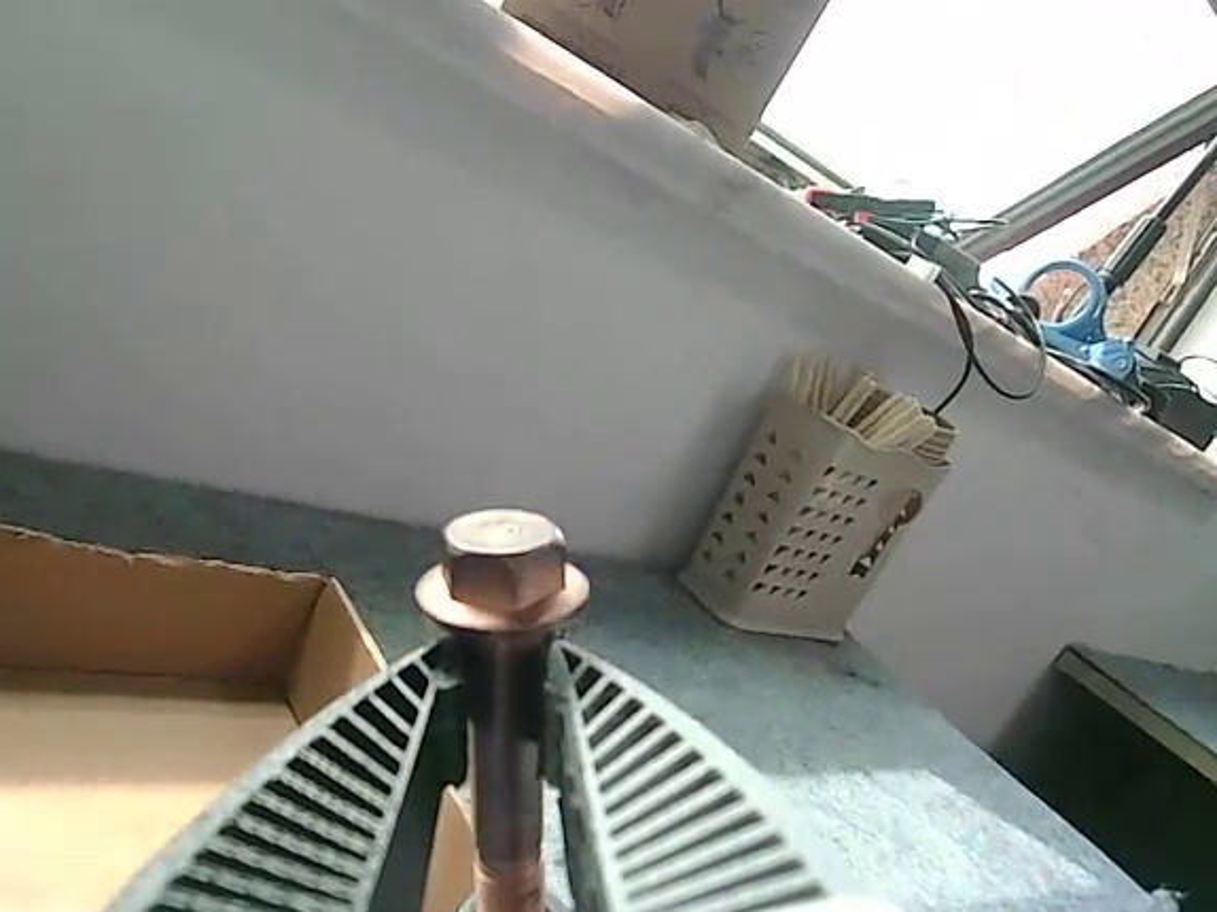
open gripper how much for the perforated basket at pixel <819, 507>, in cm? The perforated basket at pixel <819, 507>: about 12.0 centimetres.
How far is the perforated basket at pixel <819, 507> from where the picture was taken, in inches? Roughly 23.5 inches.
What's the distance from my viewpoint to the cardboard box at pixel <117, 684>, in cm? Around 33.8 centimetres.
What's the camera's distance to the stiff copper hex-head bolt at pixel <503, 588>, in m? About 0.118 metres.
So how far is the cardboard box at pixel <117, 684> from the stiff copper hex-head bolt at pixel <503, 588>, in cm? Around 26.8 centimetres, point to point.
